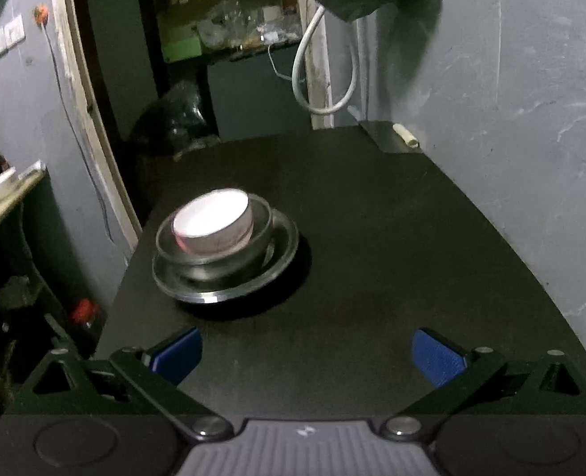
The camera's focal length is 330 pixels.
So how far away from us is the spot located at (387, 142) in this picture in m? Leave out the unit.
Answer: 0.607
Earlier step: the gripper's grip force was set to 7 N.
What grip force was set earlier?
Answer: The grip force was set to 7 N.
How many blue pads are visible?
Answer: Two blue pads.
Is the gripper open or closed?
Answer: The gripper is open.
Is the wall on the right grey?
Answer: Yes, it's grey.
